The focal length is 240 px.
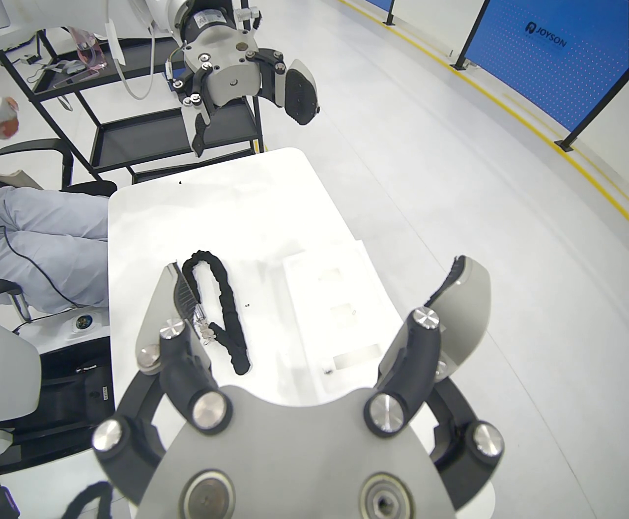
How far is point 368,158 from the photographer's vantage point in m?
1.709

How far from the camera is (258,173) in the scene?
2.363 feet

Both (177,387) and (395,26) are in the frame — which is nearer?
(177,387)

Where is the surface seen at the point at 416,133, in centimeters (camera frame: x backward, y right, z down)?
(-187.8, 89.8, -95.1)

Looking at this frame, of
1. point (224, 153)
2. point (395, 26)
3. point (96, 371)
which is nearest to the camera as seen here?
point (96, 371)

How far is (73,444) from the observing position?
580 millimetres

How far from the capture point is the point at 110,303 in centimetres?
50.5

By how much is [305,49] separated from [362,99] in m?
1.175

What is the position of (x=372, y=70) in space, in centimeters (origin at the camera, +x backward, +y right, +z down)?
(-239.8, 69.7, -189.6)

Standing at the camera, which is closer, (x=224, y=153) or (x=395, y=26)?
(x=224, y=153)

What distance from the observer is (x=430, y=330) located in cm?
7.8

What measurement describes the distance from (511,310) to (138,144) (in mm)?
2043

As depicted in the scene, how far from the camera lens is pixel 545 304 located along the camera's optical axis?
1189mm

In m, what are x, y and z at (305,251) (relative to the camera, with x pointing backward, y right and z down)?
(-0.595, -0.006, 0.007)

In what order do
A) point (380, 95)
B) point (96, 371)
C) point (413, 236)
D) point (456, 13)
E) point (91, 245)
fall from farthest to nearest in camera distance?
point (456, 13) > point (380, 95) > point (413, 236) > point (96, 371) > point (91, 245)

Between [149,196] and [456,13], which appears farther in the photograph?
[456,13]

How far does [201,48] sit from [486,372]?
1456 mm

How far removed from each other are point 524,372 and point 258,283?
134.1 centimetres

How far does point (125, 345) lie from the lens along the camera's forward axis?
46.5cm

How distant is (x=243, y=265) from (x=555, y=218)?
2124 mm

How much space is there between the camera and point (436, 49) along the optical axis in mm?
2811

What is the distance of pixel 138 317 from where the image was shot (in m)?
0.495

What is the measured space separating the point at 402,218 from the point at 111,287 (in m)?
1.415
